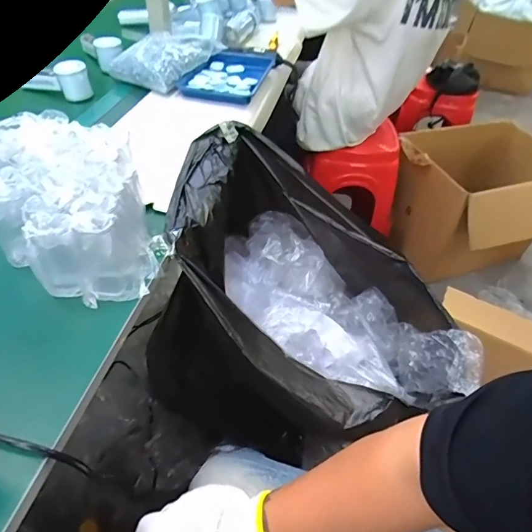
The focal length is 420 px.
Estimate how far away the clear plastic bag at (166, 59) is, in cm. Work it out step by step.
Endpoints: (108, 71), (223, 46)
Physical span: about 25.7 cm
Apparent span = sqrt((223 - 108)^2 + (71 - 46)^2) = 118 px
Distance = focal length * physical span / apparent span = 420 * 25.7 / 118 = 91.5 cm
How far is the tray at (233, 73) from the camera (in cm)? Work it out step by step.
Endpoints: (176, 85), (277, 54)
Physical span: about 23.2 cm
Apparent span = sqrt((277 - 176)^2 + (85 - 54)^2) = 106 px
Distance = focal length * physical span / apparent span = 420 * 23.2 / 106 = 91.9 cm
